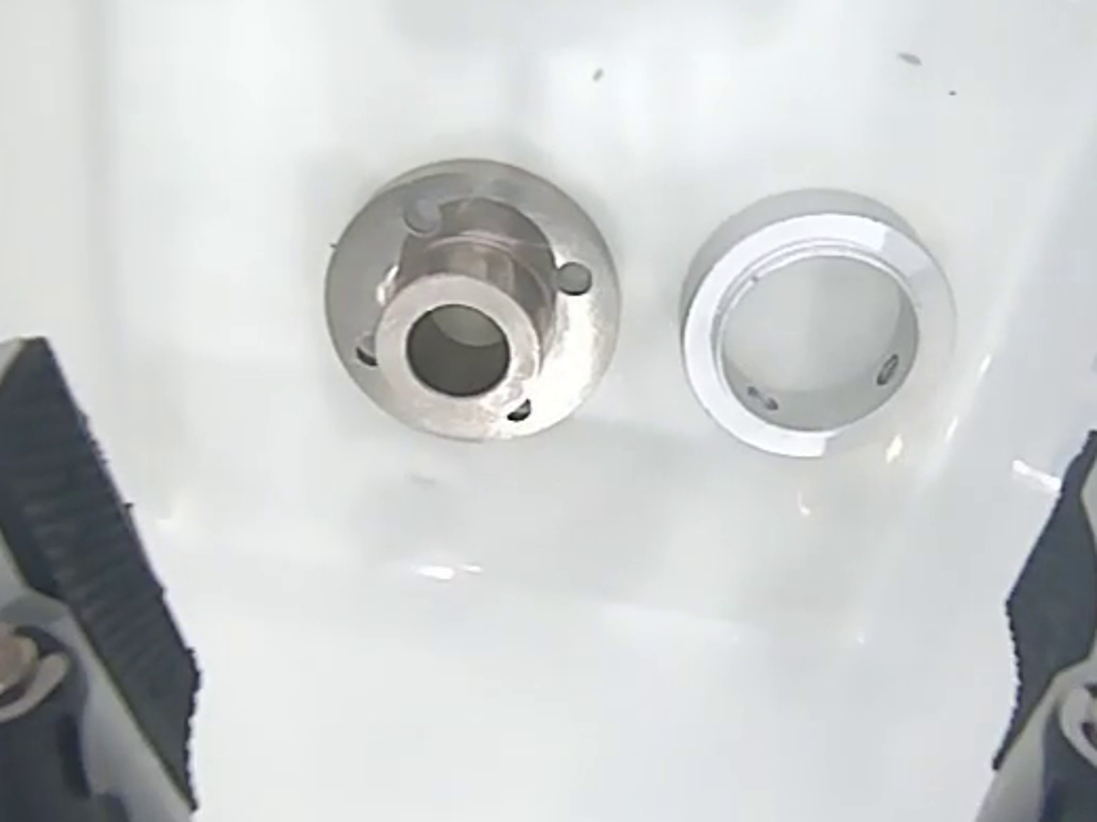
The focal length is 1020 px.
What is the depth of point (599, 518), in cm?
22.4
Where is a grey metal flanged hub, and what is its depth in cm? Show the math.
Position in the image: (470, 318)
Opposite edges: (326, 301), (618, 301)
Apparent size = 618 − 326 = 292 px
Real size ≈ 5.5 cm
Distance from the camera = focal length × real size / apparent size = 1020 × 5.5 / 292 = 19.2 cm
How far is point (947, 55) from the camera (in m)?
0.17
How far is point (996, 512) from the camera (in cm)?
21.6
